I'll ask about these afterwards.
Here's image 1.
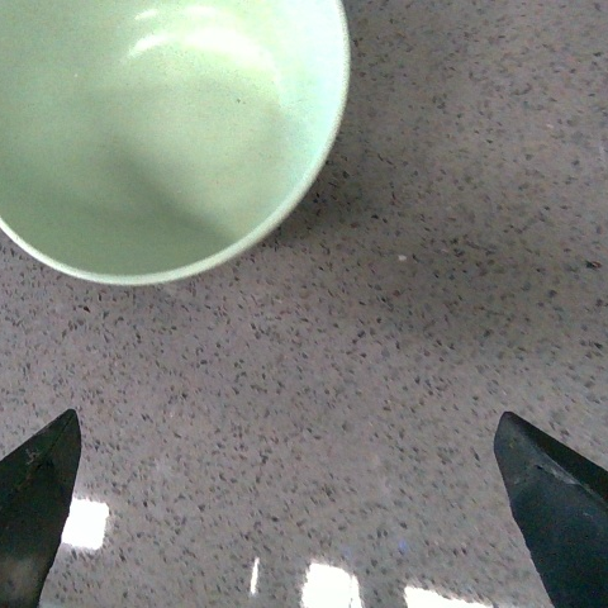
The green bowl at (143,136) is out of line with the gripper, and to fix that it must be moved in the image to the right.
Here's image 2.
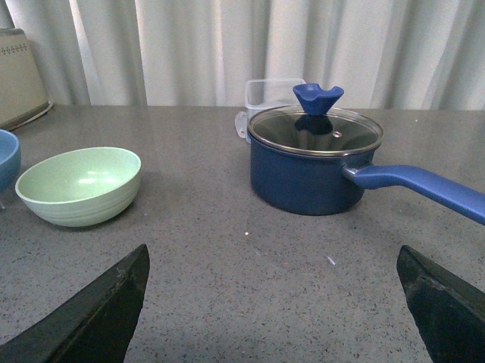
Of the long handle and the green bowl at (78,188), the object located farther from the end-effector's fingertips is the green bowl.
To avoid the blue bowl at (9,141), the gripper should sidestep right.
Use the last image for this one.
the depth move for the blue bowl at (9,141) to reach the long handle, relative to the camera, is closer
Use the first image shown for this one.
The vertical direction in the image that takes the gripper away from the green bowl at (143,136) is down.
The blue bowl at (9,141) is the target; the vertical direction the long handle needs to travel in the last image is up.
